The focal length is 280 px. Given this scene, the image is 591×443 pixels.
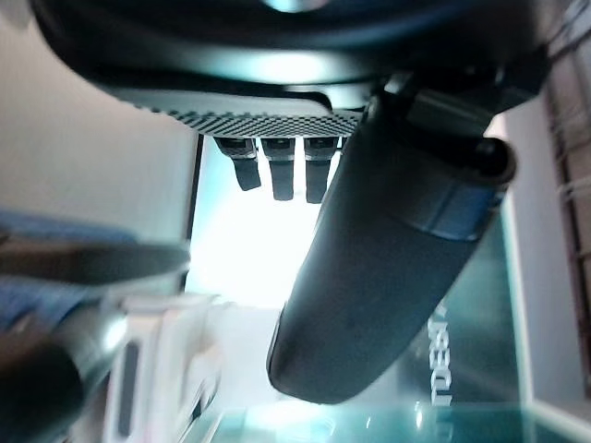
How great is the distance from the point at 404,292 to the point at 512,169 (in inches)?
1.25

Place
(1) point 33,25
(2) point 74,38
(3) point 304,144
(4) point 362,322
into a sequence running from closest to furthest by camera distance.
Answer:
(2) point 74,38 → (4) point 362,322 → (3) point 304,144 → (1) point 33,25

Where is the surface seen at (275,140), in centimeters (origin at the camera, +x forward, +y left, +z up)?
(12.2, 1.4, 4.0)

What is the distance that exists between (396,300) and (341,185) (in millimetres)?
29

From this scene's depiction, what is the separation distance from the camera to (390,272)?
0.198 feet

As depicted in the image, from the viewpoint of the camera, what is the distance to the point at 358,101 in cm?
6.3

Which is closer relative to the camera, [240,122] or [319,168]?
[240,122]

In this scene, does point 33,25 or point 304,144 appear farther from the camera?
point 33,25

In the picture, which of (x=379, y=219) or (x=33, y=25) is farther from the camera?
(x=33, y=25)

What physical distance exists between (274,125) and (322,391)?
0.269 ft

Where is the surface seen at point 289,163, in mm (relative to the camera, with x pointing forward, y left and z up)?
(144, 10, 35)

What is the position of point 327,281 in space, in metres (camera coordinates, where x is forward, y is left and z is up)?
(0.066, -0.004, -0.012)

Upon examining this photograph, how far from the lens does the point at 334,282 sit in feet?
0.213

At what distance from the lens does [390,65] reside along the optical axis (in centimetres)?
4.9

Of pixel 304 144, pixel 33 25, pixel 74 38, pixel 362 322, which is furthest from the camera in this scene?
pixel 33 25

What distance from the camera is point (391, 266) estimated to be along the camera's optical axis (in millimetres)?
60

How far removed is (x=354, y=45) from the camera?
4.5cm

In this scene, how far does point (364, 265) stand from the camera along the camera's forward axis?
61mm

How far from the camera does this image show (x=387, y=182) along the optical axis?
0.054 m

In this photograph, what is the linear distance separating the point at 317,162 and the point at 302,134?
0.115ft

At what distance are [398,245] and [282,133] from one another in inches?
2.52

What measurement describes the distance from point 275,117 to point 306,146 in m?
0.057

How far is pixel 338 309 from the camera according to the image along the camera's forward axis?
0.067 meters
